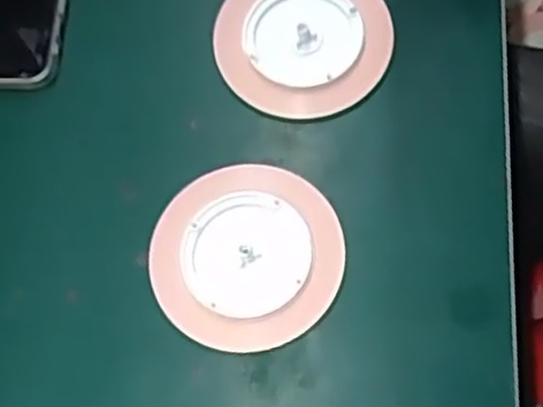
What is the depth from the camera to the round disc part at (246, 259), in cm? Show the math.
Edge pixels: (147, 258), (345, 258)
Real size across the line of sight ≈ 10.5 cm
Apparent size = 345 − 147 = 198 px
Focal length ≈ 800 px
Depth = focal length × real size ÷ apparent size = 800 × 10.5 ÷ 198 = 42.4 cm
